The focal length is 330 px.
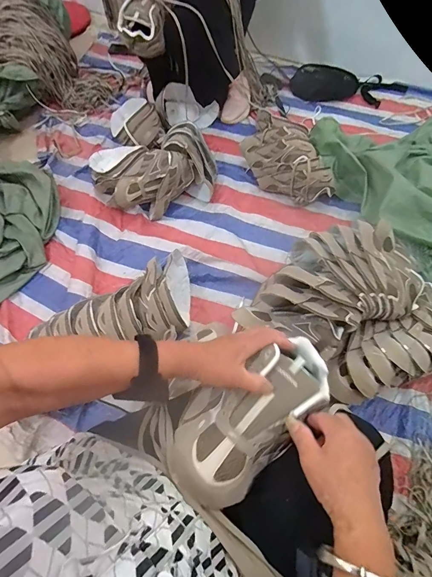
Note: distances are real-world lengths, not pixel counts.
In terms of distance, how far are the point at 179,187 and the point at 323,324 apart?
0.658m

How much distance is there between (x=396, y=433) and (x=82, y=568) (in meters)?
0.782

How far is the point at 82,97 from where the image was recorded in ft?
4.560

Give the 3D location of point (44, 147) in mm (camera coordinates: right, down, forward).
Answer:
(-687, -564, 1303)

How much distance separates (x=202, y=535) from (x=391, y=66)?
1.789m

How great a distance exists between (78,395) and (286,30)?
1824 millimetres

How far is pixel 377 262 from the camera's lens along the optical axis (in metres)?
0.700

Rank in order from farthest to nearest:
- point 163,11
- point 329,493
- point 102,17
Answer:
point 102,17
point 163,11
point 329,493

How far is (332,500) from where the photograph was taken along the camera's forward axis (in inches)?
11.80

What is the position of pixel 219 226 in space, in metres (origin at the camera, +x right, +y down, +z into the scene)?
(0.012, -0.201, 1.065)

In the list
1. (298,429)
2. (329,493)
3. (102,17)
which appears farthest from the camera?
(102,17)

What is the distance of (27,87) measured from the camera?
1.292 meters

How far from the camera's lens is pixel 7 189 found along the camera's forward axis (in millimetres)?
1086

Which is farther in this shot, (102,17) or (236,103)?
(102,17)

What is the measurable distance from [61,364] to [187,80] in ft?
3.781

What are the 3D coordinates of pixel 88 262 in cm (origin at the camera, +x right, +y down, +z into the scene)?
(-38.4, -7.7, 98.0)

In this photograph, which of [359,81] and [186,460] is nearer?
[186,460]

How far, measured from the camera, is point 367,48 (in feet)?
4.636

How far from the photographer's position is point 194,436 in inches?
15.52

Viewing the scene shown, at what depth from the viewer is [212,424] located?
0.401 metres

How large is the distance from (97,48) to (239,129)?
1006 millimetres

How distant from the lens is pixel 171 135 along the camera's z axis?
1.115m

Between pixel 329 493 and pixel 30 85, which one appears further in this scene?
pixel 30 85
